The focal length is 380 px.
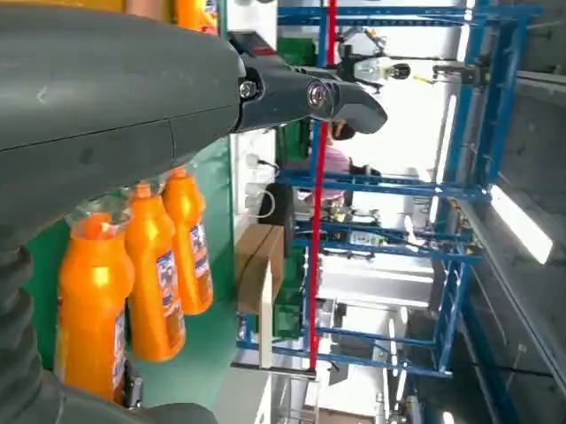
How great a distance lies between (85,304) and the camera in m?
0.398

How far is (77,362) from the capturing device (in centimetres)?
40.9

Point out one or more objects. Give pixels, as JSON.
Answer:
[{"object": "bright ceiling strip light", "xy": [521, 223]}, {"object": "red post", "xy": [317, 218]}]

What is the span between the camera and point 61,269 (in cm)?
40.3

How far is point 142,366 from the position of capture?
0.628 metres

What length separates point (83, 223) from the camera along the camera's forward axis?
0.406 meters
